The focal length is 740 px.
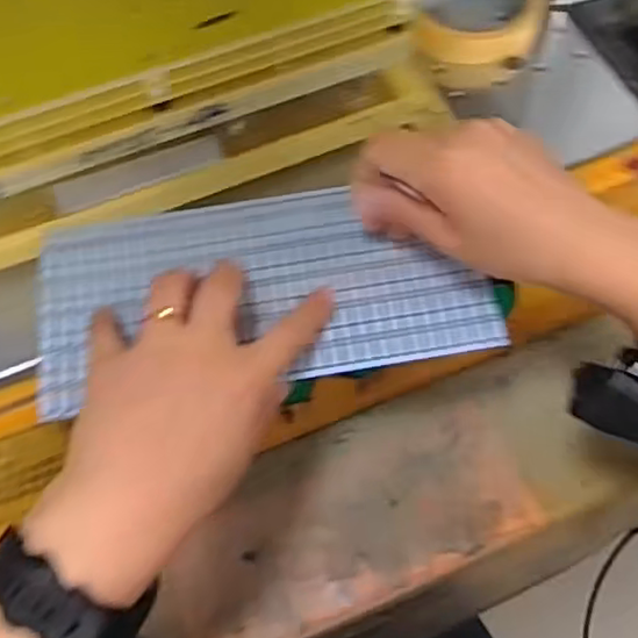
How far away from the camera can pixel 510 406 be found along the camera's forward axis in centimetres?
46.2

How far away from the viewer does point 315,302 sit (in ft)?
1.269

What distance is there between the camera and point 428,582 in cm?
41.5

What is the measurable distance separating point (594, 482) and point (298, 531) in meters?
0.176

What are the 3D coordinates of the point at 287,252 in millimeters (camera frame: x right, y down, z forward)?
(-17, -37, 416)

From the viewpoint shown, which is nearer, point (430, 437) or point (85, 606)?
point (85, 606)

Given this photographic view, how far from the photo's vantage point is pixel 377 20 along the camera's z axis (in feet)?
1.350

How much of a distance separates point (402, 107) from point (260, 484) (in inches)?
9.71

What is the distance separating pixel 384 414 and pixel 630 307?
0.174 meters

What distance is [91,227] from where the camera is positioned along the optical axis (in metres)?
0.429

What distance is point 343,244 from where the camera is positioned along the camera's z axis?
41.6cm

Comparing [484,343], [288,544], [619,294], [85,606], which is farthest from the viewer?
[288,544]

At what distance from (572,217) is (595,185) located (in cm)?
11.0

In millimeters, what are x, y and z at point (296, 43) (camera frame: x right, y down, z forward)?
(-12, -149, 404)

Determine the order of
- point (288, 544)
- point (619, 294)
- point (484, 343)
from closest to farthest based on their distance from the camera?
point (619, 294) → point (484, 343) → point (288, 544)

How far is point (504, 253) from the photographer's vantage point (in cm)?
34.1

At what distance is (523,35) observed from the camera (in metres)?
0.483

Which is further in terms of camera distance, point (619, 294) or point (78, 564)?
point (619, 294)

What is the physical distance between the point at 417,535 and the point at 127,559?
19.1cm

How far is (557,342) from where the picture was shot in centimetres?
48.0

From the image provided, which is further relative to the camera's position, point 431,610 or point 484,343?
point 431,610

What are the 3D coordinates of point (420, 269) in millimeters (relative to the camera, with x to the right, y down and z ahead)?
(56, -28, 410)

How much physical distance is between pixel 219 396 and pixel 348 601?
0.158 m
